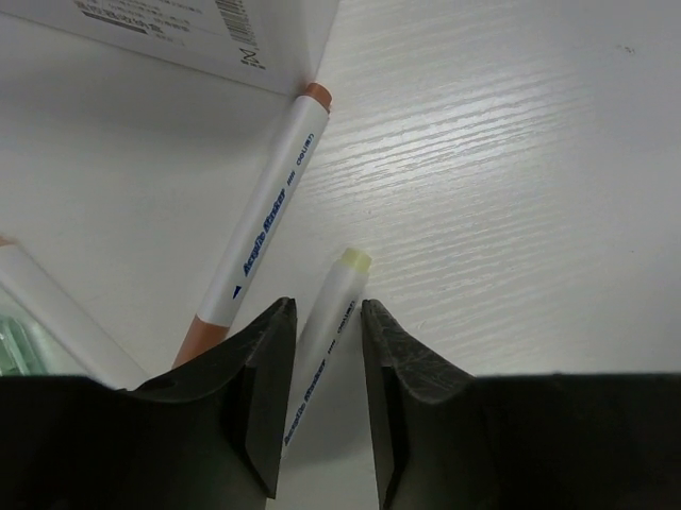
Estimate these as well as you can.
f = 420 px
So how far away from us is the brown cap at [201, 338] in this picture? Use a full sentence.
Relative to the camera, the brown cap at [201, 338] sits at a depth of 14.2 cm.
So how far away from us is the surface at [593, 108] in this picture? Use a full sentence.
Relative to the camera, the surface at [593, 108] sits at a depth of 15.6 cm.
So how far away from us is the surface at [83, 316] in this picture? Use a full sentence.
Relative to the camera, the surface at [83, 316] sits at a depth of 15.0 cm.
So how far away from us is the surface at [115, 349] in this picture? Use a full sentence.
Relative to the camera, the surface at [115, 349] sits at a depth of 14.8 cm.
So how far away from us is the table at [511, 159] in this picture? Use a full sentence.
Relative to the camera, the table at [511, 159] sits at a depth of 15.5 cm.
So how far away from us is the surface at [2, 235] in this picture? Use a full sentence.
Relative to the camera, the surface at [2, 235] sits at a depth of 15.3 cm.
